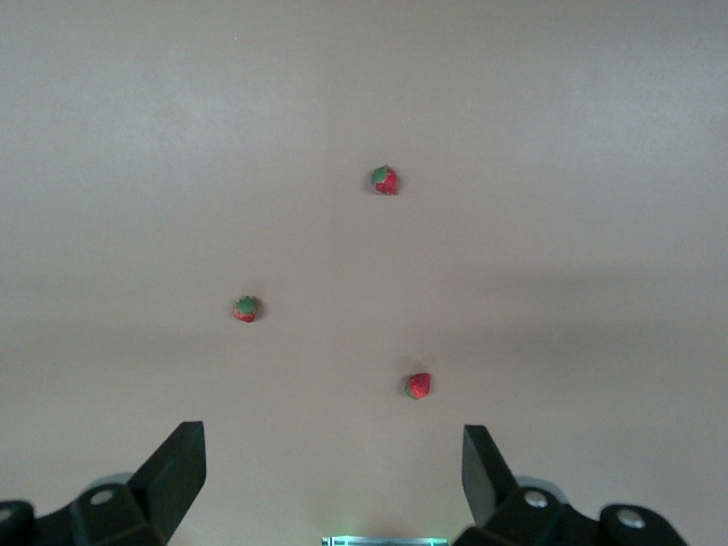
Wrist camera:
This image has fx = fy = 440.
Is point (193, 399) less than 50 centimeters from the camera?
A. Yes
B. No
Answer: B
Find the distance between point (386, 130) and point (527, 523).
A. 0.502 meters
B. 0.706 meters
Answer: A
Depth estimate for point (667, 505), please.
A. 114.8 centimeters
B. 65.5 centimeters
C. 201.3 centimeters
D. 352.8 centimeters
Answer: B
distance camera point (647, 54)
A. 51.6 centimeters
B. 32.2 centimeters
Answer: A
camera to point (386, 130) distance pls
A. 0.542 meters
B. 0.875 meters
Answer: A
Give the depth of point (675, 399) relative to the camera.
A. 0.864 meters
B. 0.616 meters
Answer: B
